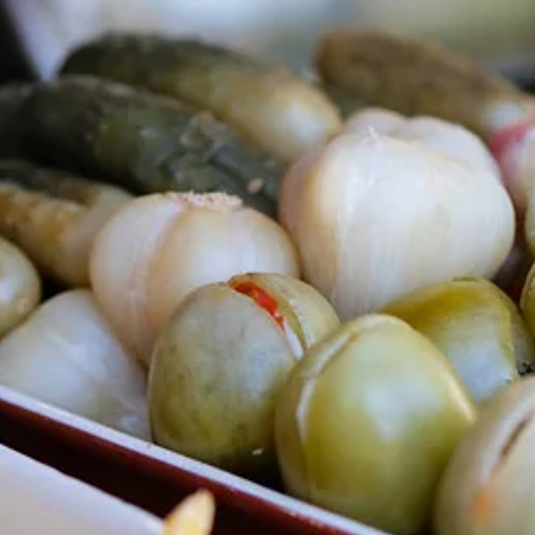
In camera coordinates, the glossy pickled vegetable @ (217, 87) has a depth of 741 mm.
